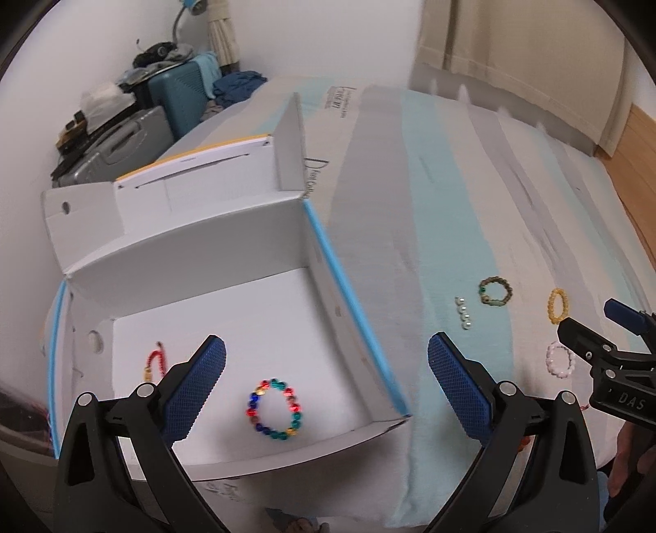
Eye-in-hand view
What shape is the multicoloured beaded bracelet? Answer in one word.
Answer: Round
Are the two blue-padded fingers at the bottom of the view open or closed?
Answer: They are open, with a wide gap between them.
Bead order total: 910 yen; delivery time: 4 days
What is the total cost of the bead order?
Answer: 910 yen
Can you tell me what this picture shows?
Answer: A gripper with blue pads reaches toward an open white box with beaded bracelets in it, on a striped cloth where more beaded pieces lie.
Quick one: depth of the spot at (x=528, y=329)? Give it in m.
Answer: 0.284 m
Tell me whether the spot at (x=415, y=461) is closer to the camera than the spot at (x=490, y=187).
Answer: Yes
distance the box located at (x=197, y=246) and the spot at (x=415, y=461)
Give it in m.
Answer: 0.343 m
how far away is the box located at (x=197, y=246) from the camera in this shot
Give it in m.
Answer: 0.257 m
